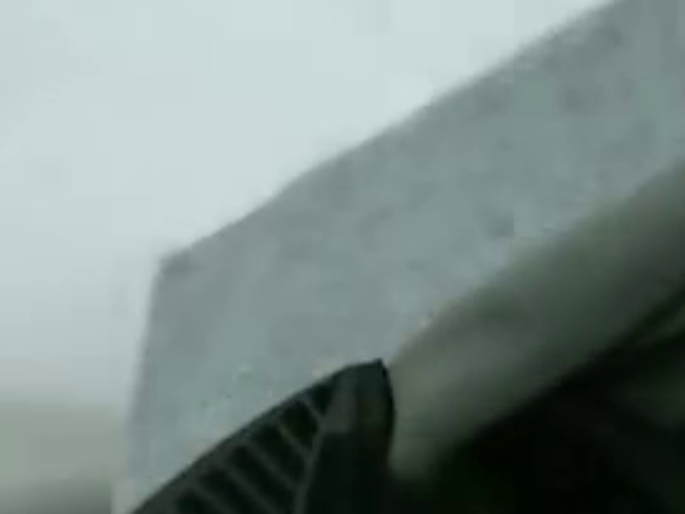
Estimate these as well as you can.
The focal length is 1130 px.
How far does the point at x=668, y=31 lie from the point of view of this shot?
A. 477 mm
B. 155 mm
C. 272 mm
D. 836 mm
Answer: A
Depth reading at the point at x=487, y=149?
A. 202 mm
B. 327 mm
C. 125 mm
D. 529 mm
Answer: D
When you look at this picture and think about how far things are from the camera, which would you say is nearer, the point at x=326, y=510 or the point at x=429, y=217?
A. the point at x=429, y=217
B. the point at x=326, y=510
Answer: B
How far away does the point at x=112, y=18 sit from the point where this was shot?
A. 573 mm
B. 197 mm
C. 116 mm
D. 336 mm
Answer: A
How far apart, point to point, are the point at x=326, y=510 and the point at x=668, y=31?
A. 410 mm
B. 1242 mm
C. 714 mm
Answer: A
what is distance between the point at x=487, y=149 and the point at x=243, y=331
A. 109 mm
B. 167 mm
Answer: B
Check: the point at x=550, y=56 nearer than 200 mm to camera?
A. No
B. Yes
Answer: A
